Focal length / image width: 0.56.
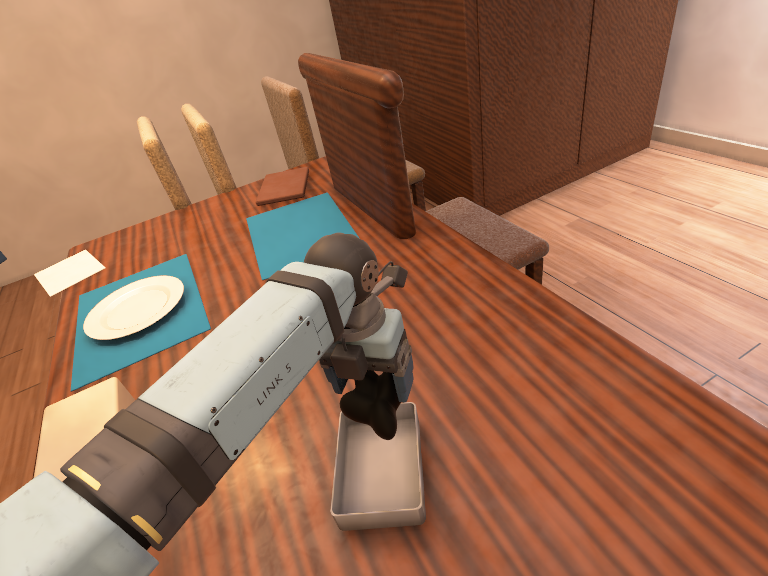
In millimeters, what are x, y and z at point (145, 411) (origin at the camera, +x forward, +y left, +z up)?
(296, 161, -83)

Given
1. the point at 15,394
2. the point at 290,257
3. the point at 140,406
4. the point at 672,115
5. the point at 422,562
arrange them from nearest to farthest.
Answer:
1. the point at 140,406
2. the point at 422,562
3. the point at 290,257
4. the point at 15,394
5. the point at 672,115

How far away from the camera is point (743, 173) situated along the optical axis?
265.8 cm

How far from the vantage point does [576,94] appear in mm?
2556

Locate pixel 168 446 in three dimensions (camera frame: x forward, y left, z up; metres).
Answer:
(0.272, 0.134, -0.098)

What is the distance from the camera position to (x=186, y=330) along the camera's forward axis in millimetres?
1077

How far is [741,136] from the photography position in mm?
2744

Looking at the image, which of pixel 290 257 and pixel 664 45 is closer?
pixel 290 257

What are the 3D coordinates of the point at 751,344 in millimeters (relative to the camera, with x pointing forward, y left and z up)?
(1693, -1418, -218)

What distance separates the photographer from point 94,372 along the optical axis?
101.1 cm

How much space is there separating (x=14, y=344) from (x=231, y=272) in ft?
7.159

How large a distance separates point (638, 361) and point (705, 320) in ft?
4.474

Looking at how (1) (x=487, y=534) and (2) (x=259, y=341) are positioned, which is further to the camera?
(1) (x=487, y=534)

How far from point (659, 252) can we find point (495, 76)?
1218 millimetres

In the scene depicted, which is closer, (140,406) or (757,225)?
(140,406)

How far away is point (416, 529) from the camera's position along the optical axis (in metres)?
0.624

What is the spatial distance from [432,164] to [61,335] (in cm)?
223.7

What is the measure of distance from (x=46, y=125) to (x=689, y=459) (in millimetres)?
3692

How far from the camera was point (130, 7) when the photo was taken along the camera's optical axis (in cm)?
278.0

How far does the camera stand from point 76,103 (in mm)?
2879

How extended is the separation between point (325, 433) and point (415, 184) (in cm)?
170.9

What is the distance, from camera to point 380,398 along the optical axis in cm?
52.5

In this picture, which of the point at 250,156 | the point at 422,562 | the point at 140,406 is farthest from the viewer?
the point at 250,156
